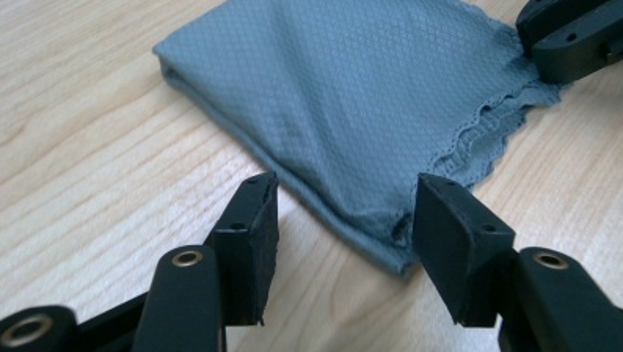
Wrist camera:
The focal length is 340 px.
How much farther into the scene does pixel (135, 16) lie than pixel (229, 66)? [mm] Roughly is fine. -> approximately 42 mm
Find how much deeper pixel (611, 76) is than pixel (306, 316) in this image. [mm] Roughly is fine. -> approximately 47 mm
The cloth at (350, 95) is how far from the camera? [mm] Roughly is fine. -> approximately 112 mm
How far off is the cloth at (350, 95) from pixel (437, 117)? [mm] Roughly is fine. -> approximately 31 mm
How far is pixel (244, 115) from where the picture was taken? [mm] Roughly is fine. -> approximately 110 mm
